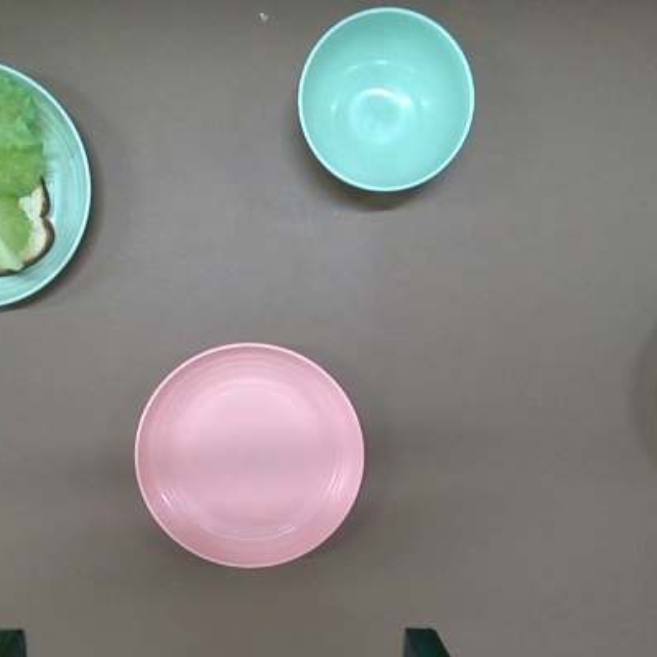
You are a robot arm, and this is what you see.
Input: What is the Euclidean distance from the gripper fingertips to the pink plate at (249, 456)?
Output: 411 millimeters
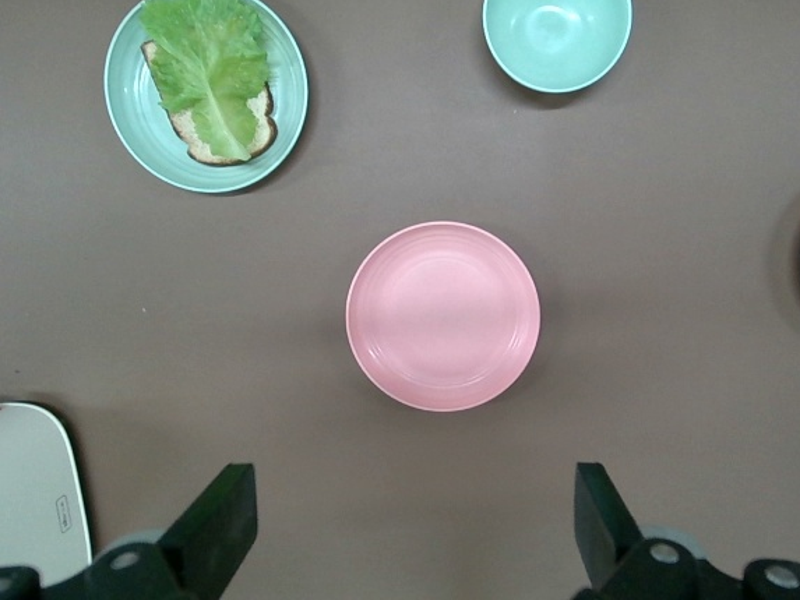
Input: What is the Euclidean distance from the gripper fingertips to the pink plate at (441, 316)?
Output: 411 millimeters
